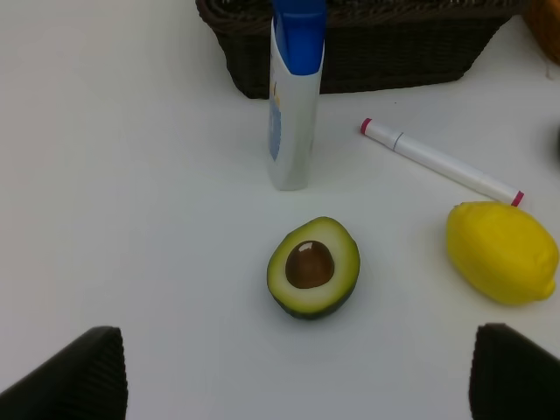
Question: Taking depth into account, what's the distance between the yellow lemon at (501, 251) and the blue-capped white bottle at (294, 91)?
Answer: ~7.3 inches

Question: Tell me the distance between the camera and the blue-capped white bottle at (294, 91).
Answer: ~14.7 inches

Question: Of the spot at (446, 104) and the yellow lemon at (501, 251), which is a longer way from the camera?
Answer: The spot at (446, 104)

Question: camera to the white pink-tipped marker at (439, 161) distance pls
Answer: ~19.2 inches

